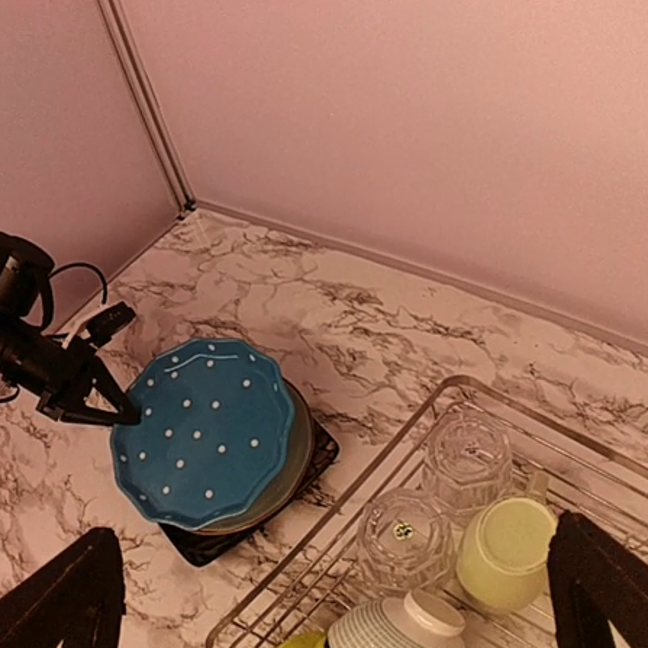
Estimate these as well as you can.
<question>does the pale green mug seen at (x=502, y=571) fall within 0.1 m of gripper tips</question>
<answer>No</answer>
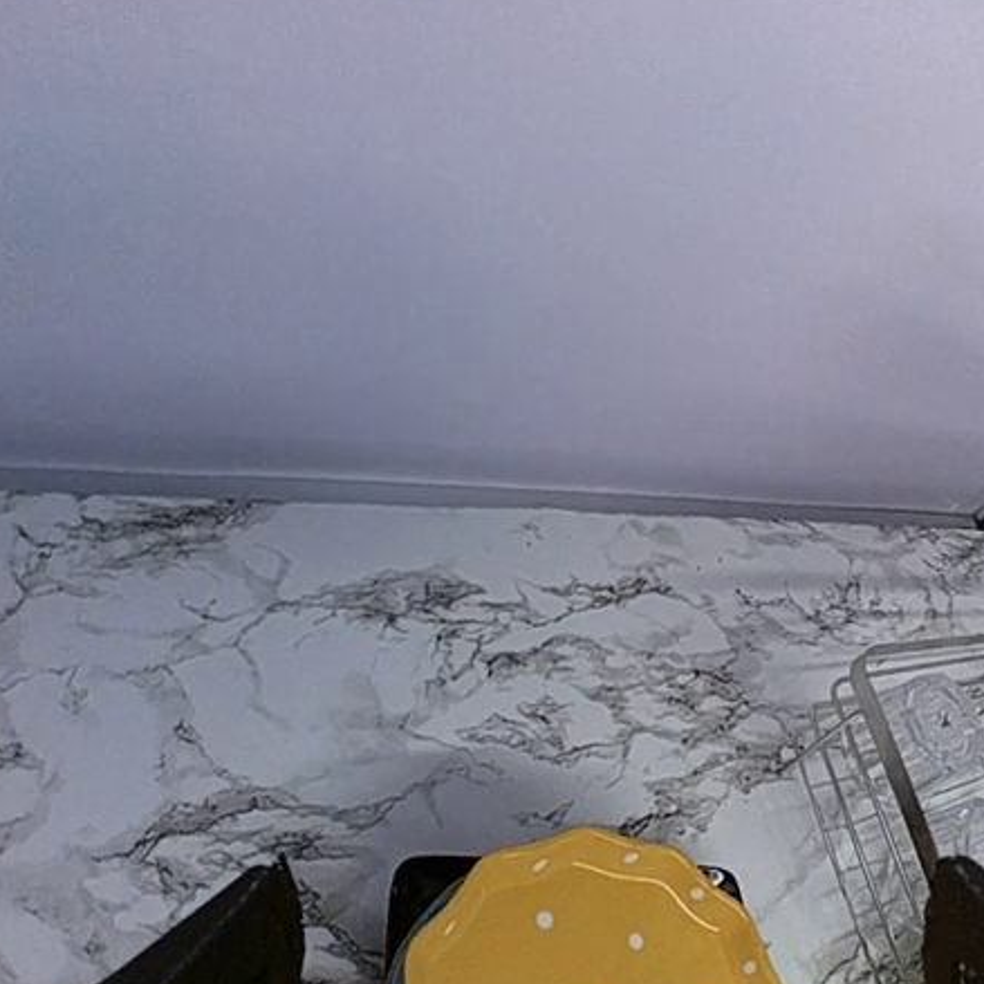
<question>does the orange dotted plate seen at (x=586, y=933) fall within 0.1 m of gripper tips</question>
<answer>No</answer>
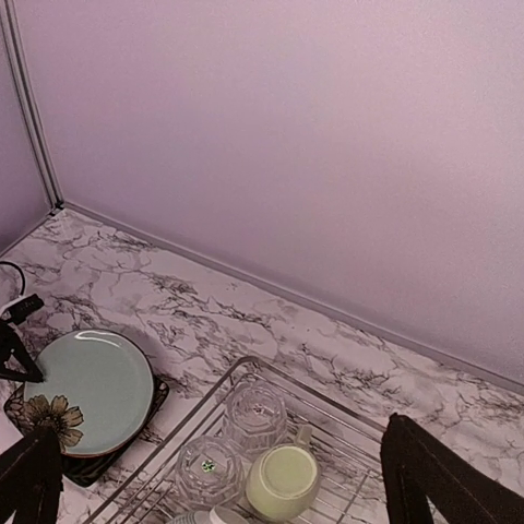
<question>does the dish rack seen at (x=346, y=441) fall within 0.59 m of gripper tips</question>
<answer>Yes</answer>
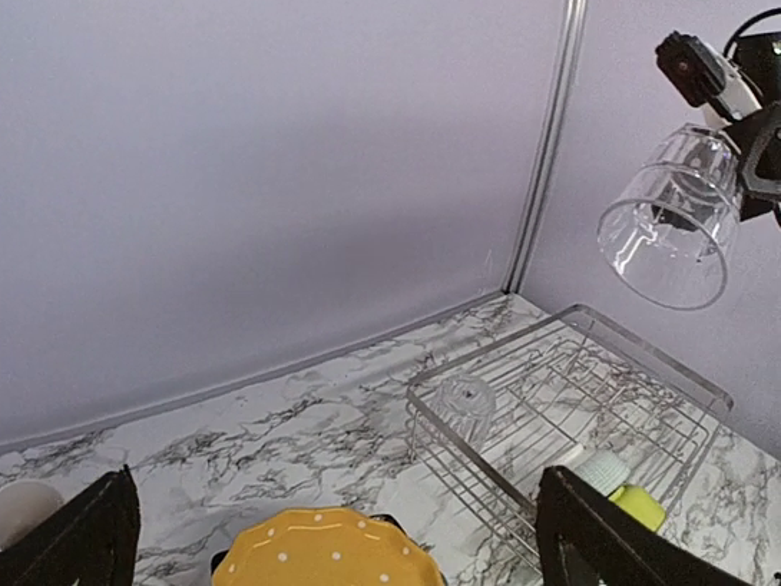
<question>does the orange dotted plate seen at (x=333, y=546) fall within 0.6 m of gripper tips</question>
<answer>Yes</answer>
